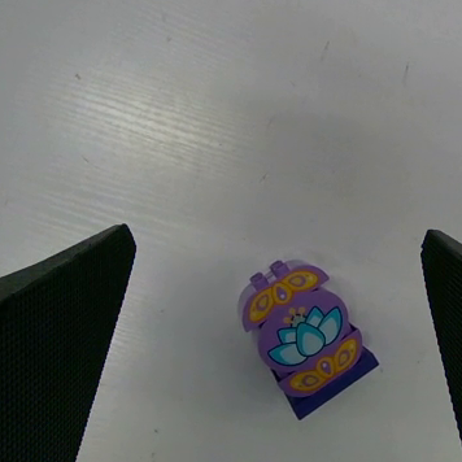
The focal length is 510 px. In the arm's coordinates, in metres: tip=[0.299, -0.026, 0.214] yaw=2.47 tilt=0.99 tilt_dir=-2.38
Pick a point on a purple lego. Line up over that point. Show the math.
Purple lego: pixel (316, 354)
Where the gripper would land: (225, 229)
Offset right in the picture ≈ 0.057 m
Offset up in the picture ≈ -0.080 m
Picture right, in the arm's axes = (cos(yaw), sin(yaw)) = (cos(2.47), sin(2.47)) = (-0.783, 0.622)
Picture up, in the arm's axes = (-sin(yaw), cos(yaw)) = (-0.622, -0.783)
Move = offset right * picture right + offset up * picture up = 0.057 * (-0.783, 0.622) + (-0.080) * (-0.622, -0.783) = (0.005, 0.098) m
New position = tip + move = (0.299, -0.026) + (0.005, 0.098) = (0.304, 0.072) m
Length of the move = sqrt(0.005^2 + 0.098^2) = 0.098 m
Lined up before the move (within 0.02 m)? 0.098 >= 0.02, so no
